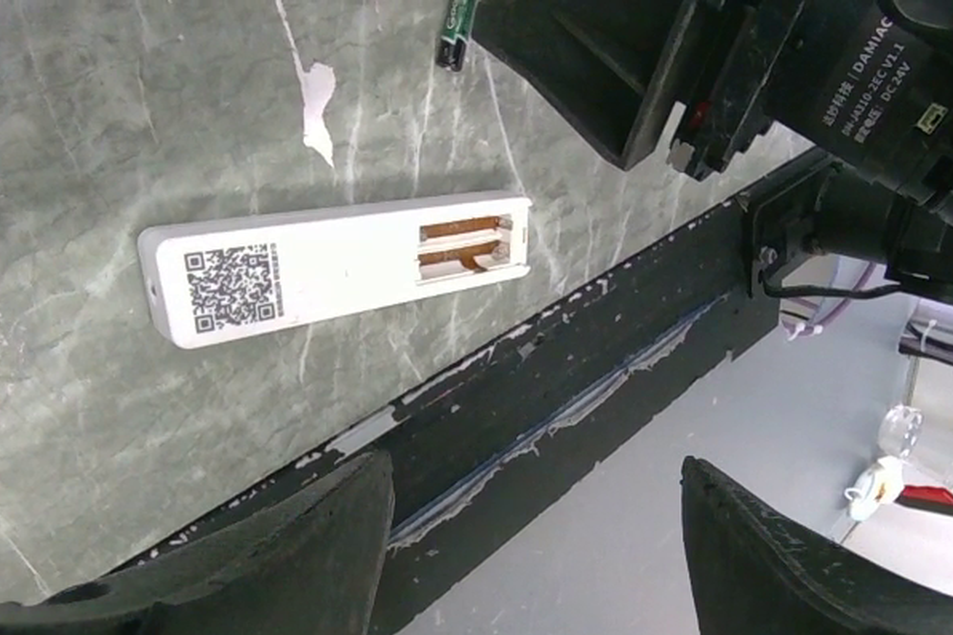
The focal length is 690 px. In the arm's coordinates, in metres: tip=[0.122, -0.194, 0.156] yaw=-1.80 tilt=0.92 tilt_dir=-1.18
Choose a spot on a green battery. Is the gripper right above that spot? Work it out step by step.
Green battery: at (453, 59)
Spot straight below the gripper: (268, 333)
Error right in the picture ≈ 0.091 m
Error up in the picture ≈ 0.086 m
Picture right, in the arm's axes = (cos(yaw), sin(yaw)) = (cos(-1.80), sin(-1.80)) = (-0.227, -0.974)
Picture up, in the arm's axes = (-sin(yaw), cos(yaw)) = (0.974, -0.227)
Move = error right × picture right + error up × picture up = 0.091 × (-0.227, -0.974) + 0.086 × (0.974, -0.227) = (0.063, -0.108) m
New position = tip + move = (0.122, -0.194) + (0.063, -0.108) = (0.185, -0.302) m
Distance to move = √(0.063² + (-0.108)²) = 0.125 m
Lined up (within 0.02 m)? 0.125 ≥ 0.02, so no
